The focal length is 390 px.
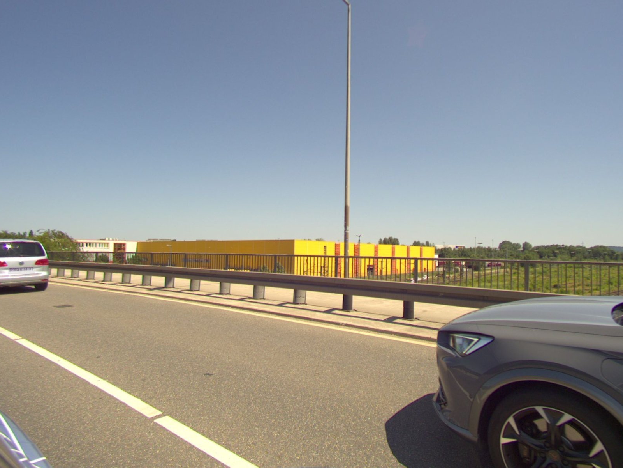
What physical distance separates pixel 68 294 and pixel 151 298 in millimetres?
3278

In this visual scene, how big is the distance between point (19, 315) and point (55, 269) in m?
3.66

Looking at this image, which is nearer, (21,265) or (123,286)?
(21,265)

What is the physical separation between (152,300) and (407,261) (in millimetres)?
6724

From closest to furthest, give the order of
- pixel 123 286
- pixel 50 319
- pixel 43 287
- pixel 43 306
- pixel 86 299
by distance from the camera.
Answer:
pixel 50 319
pixel 43 306
pixel 86 299
pixel 43 287
pixel 123 286

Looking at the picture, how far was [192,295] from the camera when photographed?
34.8 feet

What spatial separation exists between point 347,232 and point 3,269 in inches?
375

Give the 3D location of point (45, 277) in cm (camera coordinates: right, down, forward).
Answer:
(-781, 124, 1152)

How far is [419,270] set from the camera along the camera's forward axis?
9.60m

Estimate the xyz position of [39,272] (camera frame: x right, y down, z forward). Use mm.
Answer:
(-7912, 1077, 11388)

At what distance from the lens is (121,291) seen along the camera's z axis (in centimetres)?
1213

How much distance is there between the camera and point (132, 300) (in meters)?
10.4

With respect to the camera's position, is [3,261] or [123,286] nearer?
[3,261]

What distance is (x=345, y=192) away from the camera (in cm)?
1139

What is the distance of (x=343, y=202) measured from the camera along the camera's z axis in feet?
37.0

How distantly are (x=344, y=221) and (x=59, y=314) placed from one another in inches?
293

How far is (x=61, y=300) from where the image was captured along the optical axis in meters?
10.7

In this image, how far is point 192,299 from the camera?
993 centimetres

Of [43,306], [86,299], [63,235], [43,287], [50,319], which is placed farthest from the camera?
[63,235]

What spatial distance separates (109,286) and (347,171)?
8.94 meters

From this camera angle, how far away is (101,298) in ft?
35.8

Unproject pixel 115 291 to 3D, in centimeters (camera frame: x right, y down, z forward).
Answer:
(-604, 173, 1210)
